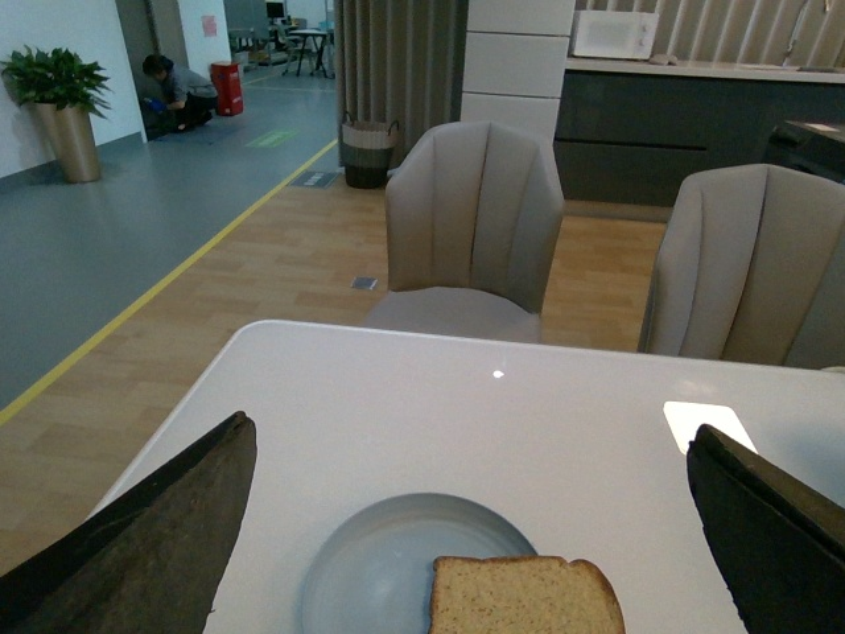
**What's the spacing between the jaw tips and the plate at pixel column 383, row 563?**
40.4 centimeters

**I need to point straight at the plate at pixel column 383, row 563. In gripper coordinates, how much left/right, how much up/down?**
4.2 centimeters left; 34.0 centimeters down

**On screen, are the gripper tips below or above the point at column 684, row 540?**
above

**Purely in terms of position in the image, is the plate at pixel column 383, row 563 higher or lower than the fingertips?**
lower

